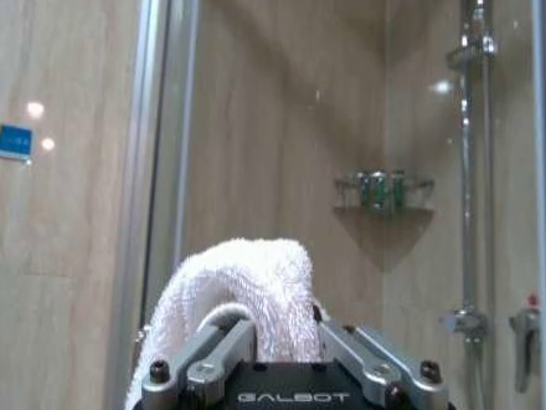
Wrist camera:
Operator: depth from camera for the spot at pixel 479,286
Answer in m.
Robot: 1.04 m
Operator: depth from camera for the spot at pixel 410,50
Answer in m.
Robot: 1.35 m
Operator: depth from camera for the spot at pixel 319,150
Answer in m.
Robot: 1.31 m
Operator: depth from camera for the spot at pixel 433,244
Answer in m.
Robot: 1.20 m
